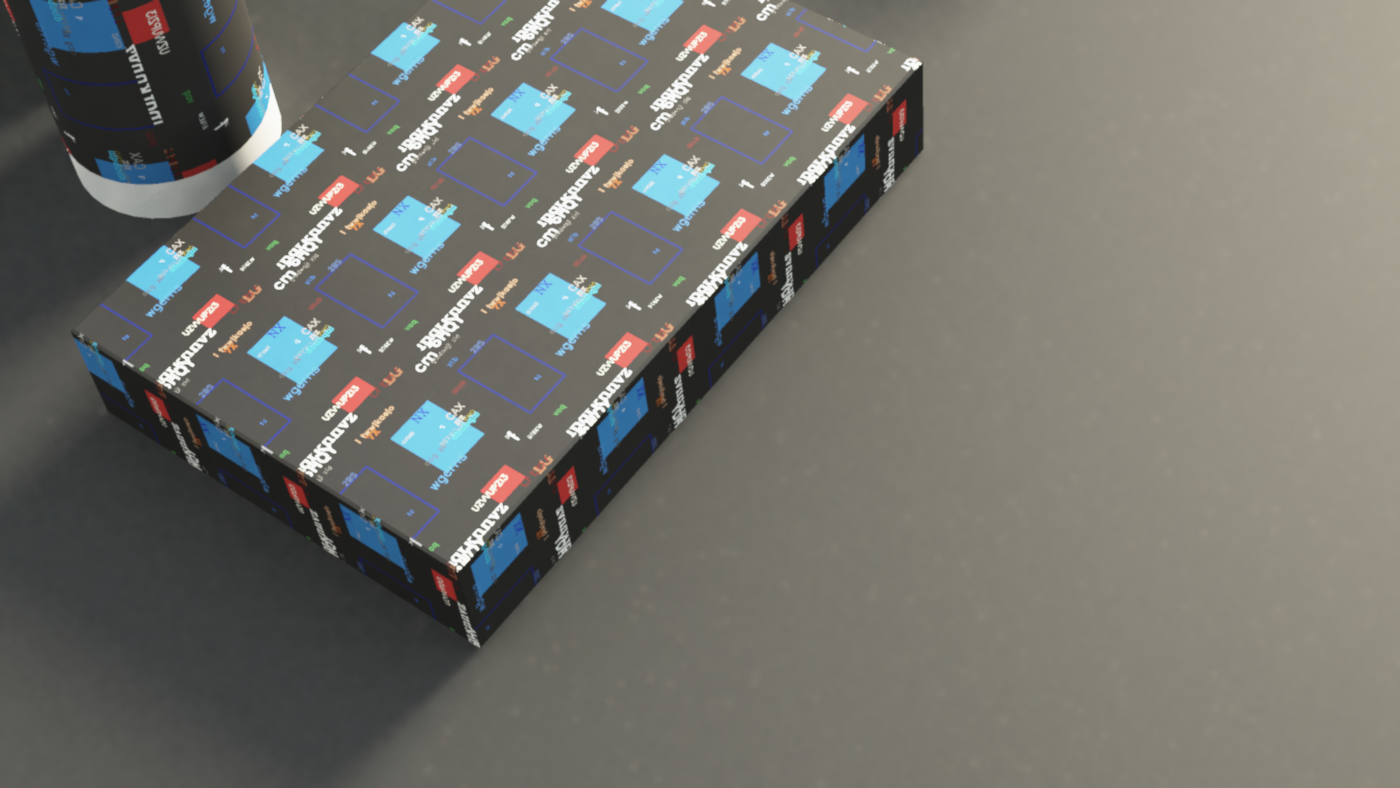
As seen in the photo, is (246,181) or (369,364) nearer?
(369,364)

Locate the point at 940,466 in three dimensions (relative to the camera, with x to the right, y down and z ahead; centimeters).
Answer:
(6.3, 1.9, 63.9)

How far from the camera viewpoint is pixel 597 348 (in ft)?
2.047

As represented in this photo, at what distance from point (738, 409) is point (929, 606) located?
80 millimetres

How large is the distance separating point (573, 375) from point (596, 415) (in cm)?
1.4

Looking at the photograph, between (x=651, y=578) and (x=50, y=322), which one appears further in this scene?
(x=50, y=322)

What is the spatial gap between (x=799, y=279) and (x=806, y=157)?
37 millimetres

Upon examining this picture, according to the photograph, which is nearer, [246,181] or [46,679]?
[46,679]

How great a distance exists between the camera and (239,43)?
27.14 inches

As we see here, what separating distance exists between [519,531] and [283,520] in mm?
76

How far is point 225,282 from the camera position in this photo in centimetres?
64.7

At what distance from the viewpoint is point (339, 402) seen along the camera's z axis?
0.620 metres

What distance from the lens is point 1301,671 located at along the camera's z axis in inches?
23.40

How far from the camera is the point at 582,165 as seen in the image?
0.662m

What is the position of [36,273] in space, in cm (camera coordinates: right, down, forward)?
(-19.3, -3.5, 70.5)

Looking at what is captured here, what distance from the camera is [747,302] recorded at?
0.654 metres

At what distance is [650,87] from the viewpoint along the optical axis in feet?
2.224

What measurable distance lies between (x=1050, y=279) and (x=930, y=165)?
54mm

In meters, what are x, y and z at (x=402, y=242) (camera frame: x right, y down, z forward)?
(-0.080, -0.041, 0.651)

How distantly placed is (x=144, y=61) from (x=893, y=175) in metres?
0.212

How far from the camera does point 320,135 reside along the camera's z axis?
0.677m
